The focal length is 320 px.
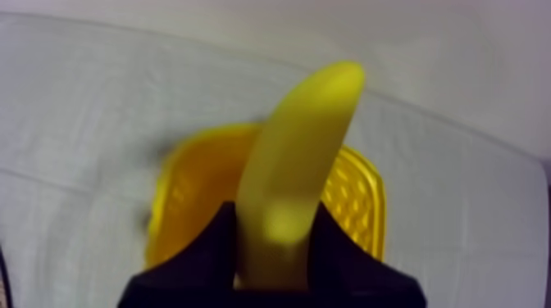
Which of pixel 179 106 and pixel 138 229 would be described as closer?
pixel 138 229

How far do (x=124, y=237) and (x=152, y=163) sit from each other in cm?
8.1

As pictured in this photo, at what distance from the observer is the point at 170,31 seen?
334mm

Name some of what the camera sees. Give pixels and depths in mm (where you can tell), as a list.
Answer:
- basket (362, 205): 274 mm
- banana (307, 139)

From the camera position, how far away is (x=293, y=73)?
373 mm

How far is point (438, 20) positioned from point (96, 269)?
1.414 ft

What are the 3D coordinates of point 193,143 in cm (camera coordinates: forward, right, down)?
(21.3, -6.2, -0.8)

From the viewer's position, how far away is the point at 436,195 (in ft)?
1.312

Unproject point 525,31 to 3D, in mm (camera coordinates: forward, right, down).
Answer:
(262, 269, -138)

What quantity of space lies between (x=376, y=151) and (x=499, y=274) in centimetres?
31.5

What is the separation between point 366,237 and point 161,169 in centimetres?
20.6

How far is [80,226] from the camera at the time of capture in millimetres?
264

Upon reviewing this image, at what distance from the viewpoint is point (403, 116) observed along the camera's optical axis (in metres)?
0.412

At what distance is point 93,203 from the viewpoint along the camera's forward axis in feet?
0.899

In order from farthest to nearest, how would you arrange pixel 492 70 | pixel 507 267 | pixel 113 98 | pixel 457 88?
pixel 507 267
pixel 457 88
pixel 492 70
pixel 113 98

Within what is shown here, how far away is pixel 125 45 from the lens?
32.0 centimetres

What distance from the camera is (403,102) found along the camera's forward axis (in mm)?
420

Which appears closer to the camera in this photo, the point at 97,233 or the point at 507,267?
the point at 97,233
